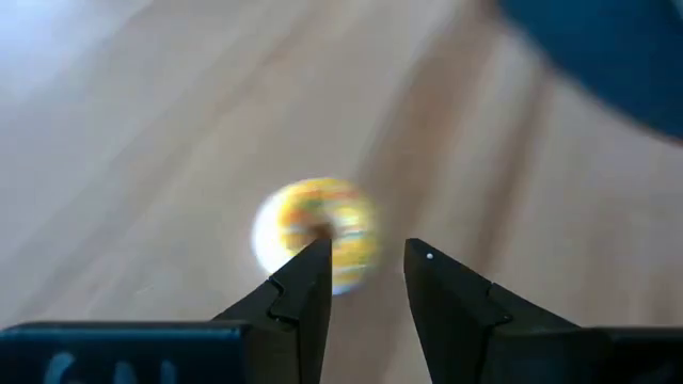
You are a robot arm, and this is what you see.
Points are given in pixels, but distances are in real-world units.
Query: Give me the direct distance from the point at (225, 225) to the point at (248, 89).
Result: My estimate is 7.3cm.
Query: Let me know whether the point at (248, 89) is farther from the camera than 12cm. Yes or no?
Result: Yes.
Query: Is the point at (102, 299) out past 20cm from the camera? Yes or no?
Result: No.
